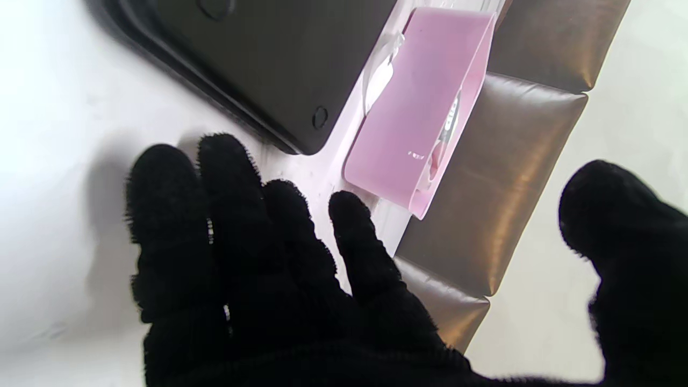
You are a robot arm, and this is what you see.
In this picture, how far from the camera is the point at (432,33)? In cm, please. A rough figure will do. about 22 cm
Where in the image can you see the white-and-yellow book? The camera can't see the white-and-yellow book from here.
Is a pink box in the frame? (yes/no) yes
